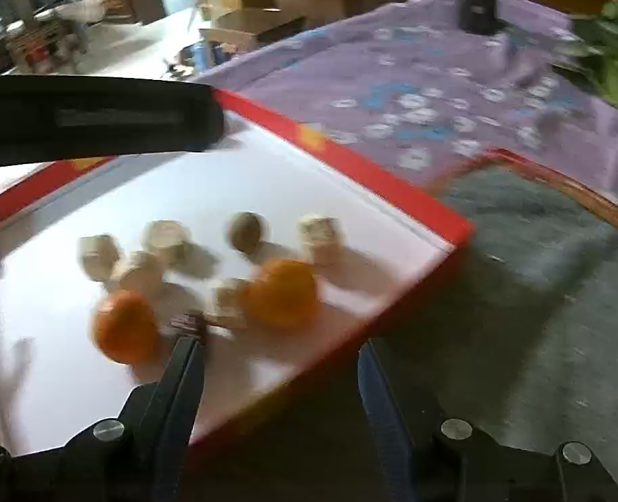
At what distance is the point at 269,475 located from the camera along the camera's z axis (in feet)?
0.524

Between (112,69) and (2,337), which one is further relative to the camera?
(112,69)

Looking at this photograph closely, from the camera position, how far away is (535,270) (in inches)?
8.55

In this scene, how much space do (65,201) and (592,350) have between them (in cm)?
37.4

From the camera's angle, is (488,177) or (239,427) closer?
(239,427)

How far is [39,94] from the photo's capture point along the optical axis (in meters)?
0.069

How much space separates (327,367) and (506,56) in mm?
435

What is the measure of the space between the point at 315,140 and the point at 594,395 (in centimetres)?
23.6

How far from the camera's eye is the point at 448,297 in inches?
8.37

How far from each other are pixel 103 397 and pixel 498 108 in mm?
380

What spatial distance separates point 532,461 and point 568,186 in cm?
24.6

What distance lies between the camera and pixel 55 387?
180mm

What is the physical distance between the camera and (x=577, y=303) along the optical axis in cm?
20.1

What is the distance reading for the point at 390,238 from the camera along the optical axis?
24.0cm

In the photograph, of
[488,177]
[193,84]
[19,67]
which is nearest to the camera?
[193,84]

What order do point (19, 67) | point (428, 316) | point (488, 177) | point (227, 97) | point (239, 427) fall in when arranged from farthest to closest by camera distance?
point (19, 67)
point (227, 97)
point (488, 177)
point (428, 316)
point (239, 427)

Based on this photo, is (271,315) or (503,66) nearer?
(271,315)

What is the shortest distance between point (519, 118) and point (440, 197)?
5.81 inches

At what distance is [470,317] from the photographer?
20.4 cm

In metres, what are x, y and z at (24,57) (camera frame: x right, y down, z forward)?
(-2.139, -1.479, 2.381)

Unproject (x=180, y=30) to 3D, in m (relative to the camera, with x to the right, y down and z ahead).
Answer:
(-0.979, -1.727, 2.833)

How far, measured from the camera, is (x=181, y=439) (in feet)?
0.266

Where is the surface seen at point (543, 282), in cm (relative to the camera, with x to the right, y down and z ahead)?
(13.4, 1.8, 21.1)
